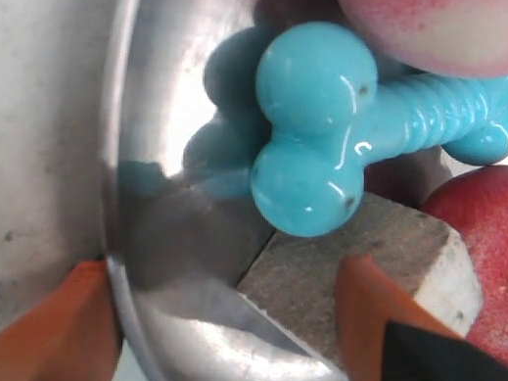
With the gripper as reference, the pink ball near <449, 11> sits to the right.
